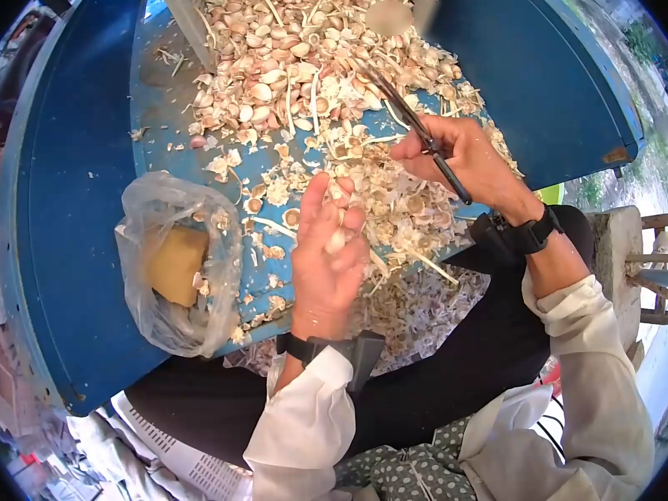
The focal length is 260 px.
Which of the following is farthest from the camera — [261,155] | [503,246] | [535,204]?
[261,155]

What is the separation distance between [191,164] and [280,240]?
18.6 cm

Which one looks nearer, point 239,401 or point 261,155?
point 239,401

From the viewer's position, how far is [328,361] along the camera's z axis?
232 millimetres

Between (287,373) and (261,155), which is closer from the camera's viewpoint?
(287,373)

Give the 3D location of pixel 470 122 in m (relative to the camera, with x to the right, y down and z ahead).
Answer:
(0.125, -0.117, 0.189)

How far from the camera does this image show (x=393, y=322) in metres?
0.536

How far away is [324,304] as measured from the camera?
0.245 meters

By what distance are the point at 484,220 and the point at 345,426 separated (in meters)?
0.279

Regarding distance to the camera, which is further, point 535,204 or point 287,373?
point 287,373

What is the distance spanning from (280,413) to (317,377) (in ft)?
0.194

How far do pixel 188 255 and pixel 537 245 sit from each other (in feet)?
1.310

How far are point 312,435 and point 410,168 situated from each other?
28.1cm

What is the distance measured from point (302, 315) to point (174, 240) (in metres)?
0.195

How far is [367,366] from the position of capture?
0.863ft

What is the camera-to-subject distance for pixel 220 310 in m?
0.289

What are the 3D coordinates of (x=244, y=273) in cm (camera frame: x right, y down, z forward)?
(-12.0, 3.1, 33.0)

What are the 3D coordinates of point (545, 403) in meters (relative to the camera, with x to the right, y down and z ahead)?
(0.322, 0.234, 0.235)

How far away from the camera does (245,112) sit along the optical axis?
0.306m

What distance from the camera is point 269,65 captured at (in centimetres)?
27.6

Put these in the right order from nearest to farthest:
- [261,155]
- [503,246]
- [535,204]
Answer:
[535,204] < [503,246] < [261,155]

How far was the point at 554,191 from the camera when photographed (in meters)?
0.564

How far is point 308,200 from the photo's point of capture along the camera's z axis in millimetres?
241
